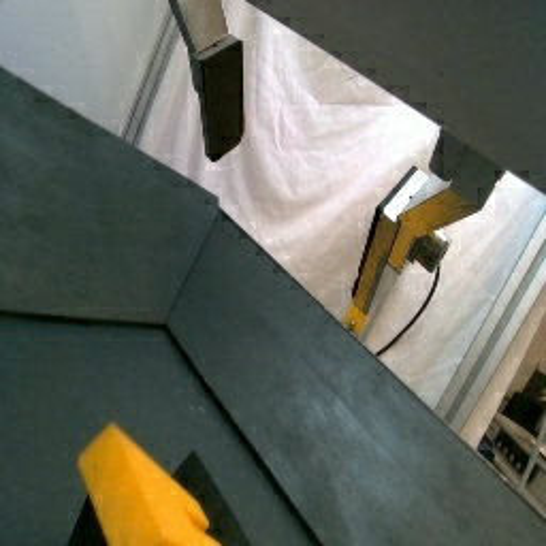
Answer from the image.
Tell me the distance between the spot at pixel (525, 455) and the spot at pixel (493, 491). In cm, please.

I'd say 118 cm.

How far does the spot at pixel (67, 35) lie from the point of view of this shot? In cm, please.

Roughly 81 cm.

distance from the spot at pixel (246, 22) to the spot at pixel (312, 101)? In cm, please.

That's roughly 26 cm.

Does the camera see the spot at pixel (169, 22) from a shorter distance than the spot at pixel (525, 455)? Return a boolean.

true

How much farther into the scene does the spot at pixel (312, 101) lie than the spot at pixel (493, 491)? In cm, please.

Close to 33 cm.

